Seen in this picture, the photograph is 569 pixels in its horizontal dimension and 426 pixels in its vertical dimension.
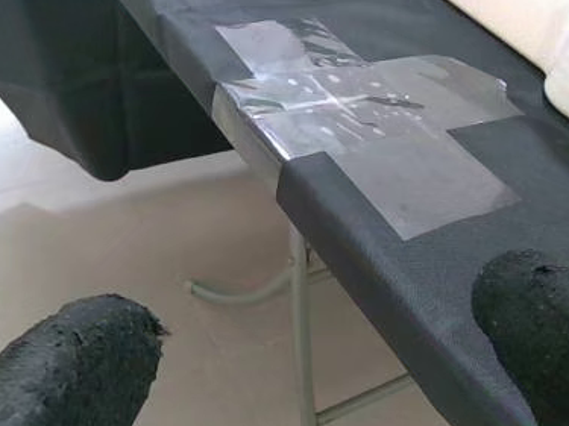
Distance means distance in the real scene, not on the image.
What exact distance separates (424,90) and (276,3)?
0.101 meters

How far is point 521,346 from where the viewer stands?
0.087 meters

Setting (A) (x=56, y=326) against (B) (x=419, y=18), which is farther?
(B) (x=419, y=18)

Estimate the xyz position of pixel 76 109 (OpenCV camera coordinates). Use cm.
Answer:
(-30.4, -15.1, 91.7)

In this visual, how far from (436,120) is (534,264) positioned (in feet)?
0.587

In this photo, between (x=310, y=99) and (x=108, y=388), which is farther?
(x=310, y=99)

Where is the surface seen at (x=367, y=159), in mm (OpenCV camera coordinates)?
(32, -20, 232)

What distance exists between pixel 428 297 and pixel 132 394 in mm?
113

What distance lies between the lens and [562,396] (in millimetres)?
77

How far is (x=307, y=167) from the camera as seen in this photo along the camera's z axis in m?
0.224

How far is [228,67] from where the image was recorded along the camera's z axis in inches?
10.82

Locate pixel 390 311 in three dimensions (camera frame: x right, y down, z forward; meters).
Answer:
(0.033, 0.030, 0.187)

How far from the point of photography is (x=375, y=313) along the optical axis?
0.194 meters

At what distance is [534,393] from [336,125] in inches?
6.93

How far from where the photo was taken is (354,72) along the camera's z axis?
28.6 centimetres

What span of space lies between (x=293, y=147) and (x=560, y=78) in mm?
130

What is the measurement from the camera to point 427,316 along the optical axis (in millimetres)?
177

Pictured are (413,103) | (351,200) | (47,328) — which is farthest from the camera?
(413,103)

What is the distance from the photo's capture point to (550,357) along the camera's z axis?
8.0cm

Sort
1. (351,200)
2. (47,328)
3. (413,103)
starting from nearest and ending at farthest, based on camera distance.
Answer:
(47,328) < (351,200) < (413,103)

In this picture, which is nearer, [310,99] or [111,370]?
[111,370]

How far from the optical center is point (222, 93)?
0.857 ft

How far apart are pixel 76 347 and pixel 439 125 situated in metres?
0.209
